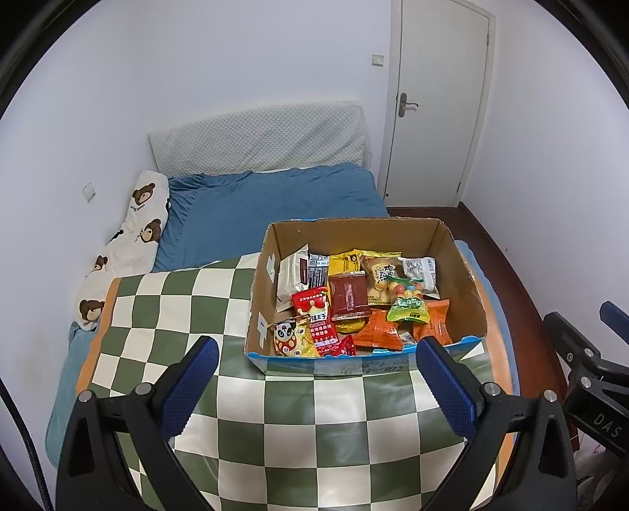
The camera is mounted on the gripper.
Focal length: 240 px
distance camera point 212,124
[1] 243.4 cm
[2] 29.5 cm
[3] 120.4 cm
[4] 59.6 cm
[3]
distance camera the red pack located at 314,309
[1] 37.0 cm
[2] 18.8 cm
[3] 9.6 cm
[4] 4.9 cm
[1]
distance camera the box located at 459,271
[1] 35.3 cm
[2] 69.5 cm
[1]
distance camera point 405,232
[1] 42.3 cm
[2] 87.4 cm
[1]
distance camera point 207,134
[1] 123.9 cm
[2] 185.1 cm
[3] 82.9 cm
[1]
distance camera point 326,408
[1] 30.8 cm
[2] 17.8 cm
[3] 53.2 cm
[1]
